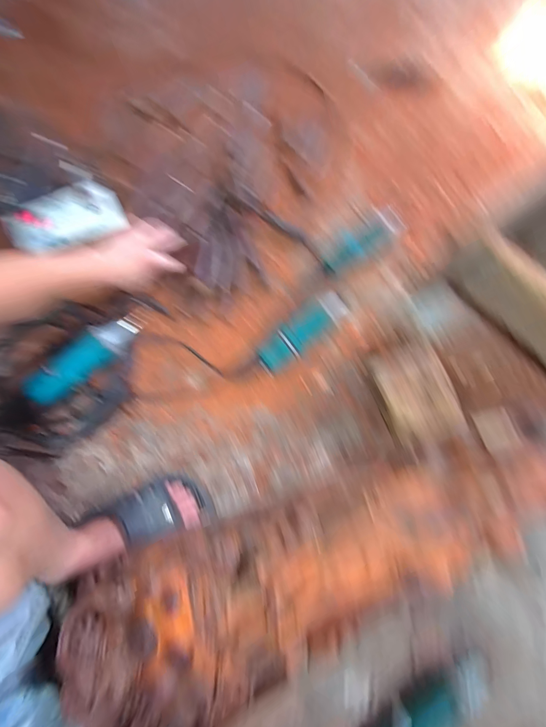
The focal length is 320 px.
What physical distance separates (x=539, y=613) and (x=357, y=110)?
3.424 ft

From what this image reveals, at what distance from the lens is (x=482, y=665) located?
0.42 meters

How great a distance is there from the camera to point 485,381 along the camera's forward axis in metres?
0.58

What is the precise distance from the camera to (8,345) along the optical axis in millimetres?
612

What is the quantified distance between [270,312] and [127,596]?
0.47m

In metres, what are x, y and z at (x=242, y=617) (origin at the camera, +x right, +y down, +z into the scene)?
(-0.034, 0.280, 0.349)

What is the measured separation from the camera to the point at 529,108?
72.4 cm

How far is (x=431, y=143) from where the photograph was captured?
77.9 cm

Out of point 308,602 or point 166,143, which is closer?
point 308,602

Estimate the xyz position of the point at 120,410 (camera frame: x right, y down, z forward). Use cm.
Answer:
(-26.6, 8.4, 56.8)

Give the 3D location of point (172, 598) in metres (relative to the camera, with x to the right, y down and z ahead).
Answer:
(-0.105, 0.245, 0.330)

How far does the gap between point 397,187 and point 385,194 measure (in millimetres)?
30

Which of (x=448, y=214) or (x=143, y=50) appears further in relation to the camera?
(x=143, y=50)

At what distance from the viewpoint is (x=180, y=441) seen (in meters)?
0.56

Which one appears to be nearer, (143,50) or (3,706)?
(3,706)

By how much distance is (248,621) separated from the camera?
34.7 centimetres

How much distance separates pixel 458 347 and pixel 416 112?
0.60 m

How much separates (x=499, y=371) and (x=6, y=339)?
2.942 feet

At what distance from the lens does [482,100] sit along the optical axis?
0.76 metres

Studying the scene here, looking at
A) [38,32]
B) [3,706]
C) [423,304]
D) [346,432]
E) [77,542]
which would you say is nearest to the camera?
[3,706]

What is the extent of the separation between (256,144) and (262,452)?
64.1 centimetres

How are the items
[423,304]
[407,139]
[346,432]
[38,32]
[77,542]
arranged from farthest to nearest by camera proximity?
[38,32] > [407,139] > [423,304] > [346,432] > [77,542]

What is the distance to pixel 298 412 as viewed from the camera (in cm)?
57.5
